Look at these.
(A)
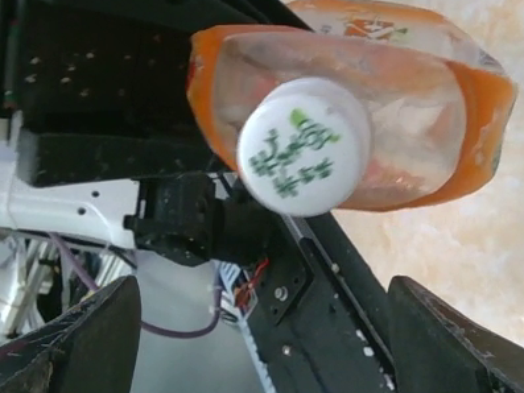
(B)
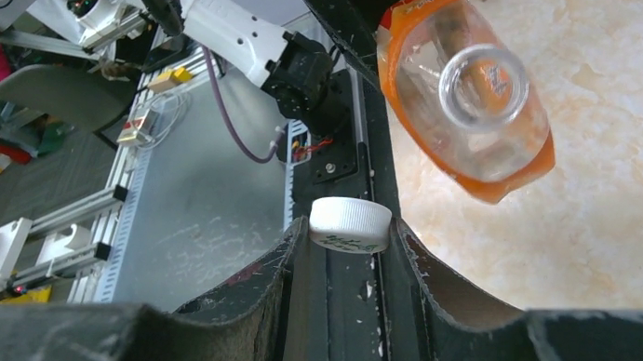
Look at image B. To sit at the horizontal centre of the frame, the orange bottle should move left.
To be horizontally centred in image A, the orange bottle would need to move left.
